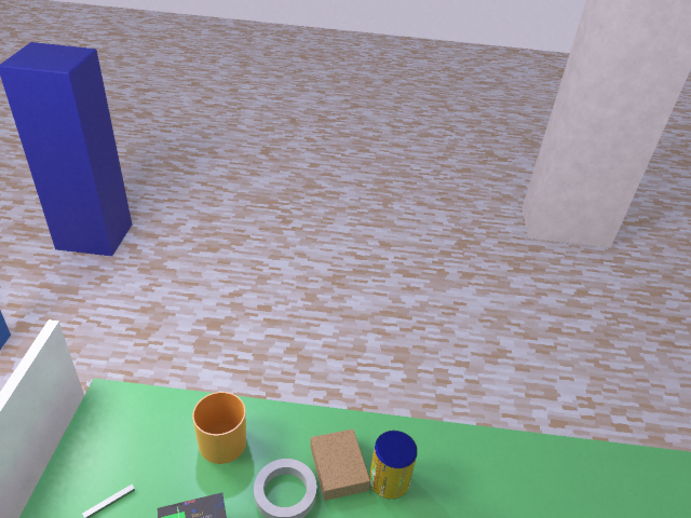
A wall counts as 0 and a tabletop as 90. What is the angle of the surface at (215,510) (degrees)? 90 deg
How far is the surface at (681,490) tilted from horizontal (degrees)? 0 deg
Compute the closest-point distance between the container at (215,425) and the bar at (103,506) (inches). 5.0 inches
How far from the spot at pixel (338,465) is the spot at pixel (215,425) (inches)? 10.1 inches
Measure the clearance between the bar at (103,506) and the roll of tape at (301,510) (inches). 8.2 inches
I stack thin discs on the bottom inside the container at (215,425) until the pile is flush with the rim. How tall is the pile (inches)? 3.6 inches
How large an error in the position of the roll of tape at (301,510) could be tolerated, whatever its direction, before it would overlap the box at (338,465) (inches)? 0.3 inches
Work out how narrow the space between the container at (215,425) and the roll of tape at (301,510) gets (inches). 2.3 inches
